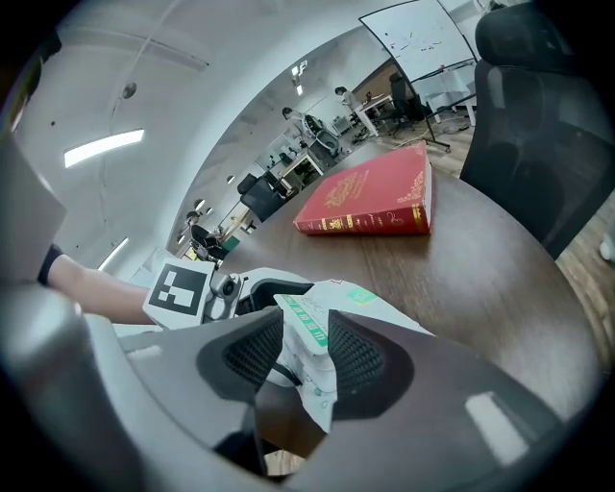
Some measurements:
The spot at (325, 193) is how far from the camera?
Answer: Around 34.0 centimetres
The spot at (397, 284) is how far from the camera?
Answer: Around 14.5 centimetres
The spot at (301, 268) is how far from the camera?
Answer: Around 29.6 centimetres
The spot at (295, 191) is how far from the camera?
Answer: Around 242.8 centimetres
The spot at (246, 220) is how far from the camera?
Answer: Around 229.1 centimetres
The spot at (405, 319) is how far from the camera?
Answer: Around 9.3 centimetres
